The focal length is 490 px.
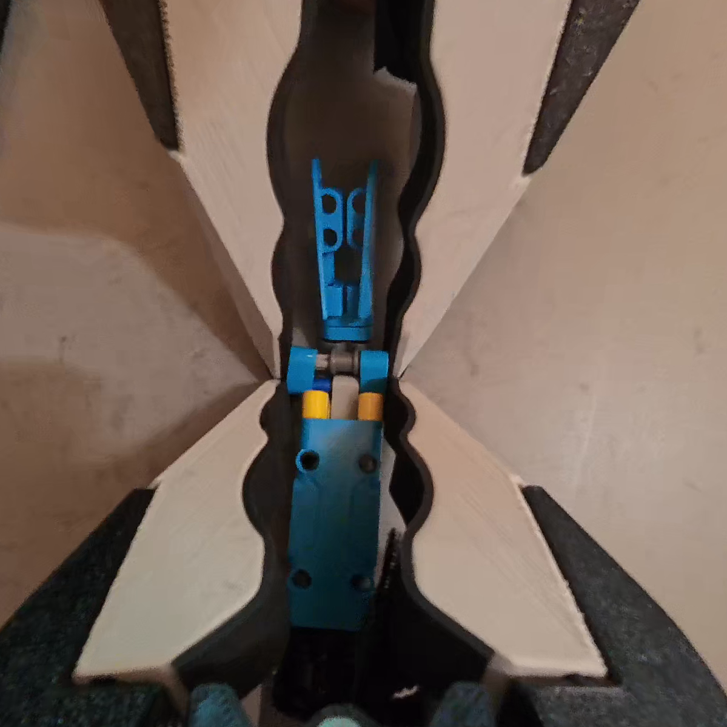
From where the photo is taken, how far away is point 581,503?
0.153 meters

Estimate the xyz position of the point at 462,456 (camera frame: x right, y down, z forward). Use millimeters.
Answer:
(20, 20, 100)

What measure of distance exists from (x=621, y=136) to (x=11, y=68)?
0.195m

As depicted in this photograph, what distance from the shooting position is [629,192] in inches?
6.62

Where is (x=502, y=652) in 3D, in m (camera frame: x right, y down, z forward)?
(0.018, 0.038, 0.060)

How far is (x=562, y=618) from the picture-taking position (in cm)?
6.5

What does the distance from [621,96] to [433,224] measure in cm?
10.1

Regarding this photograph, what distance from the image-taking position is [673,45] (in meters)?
0.175

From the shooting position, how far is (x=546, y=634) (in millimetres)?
63

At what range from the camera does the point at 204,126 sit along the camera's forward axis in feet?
0.337

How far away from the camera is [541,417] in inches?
6.17

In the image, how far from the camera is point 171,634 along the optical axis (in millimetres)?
61

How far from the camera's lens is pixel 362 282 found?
0.142m

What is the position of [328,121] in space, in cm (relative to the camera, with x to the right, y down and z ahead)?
(-1.2, -7.5, 16.8)
